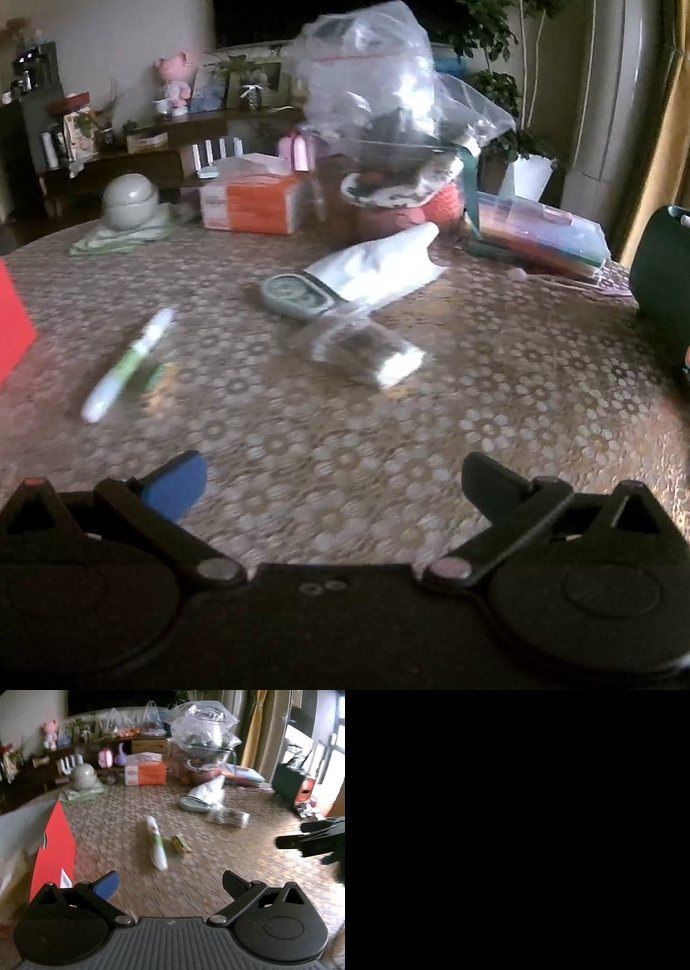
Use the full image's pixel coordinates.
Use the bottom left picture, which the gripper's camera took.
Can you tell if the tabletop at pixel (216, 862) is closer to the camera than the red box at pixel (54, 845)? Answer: nope
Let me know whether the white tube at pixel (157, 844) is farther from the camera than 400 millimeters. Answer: nope
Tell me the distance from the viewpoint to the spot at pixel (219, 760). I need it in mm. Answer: 461 millimeters
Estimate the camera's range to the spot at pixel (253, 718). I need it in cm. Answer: 112.8 centimeters
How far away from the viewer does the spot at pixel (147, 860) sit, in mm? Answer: 277 millimeters
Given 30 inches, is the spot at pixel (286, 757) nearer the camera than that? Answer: nope
